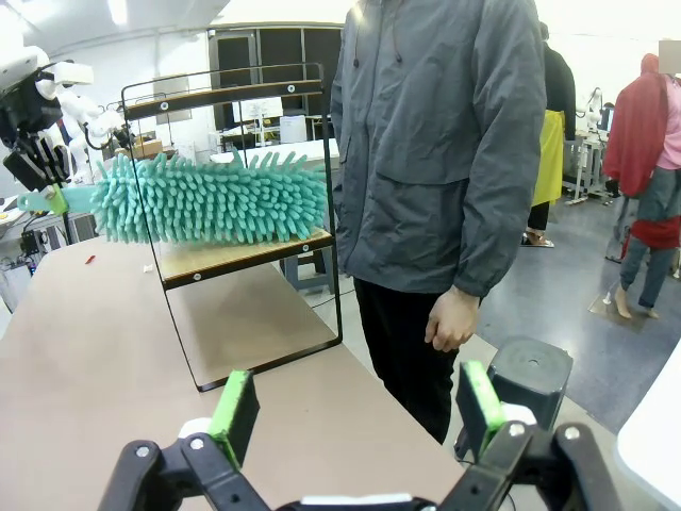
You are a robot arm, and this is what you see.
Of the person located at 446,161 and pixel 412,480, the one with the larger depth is the person located at 446,161.
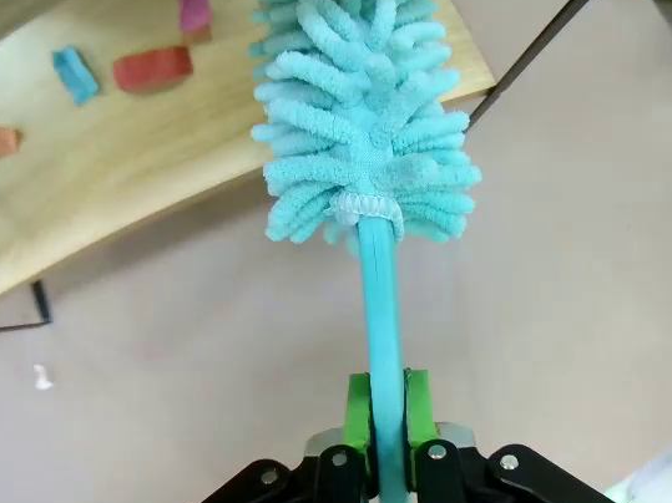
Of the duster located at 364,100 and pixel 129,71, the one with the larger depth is pixel 129,71.
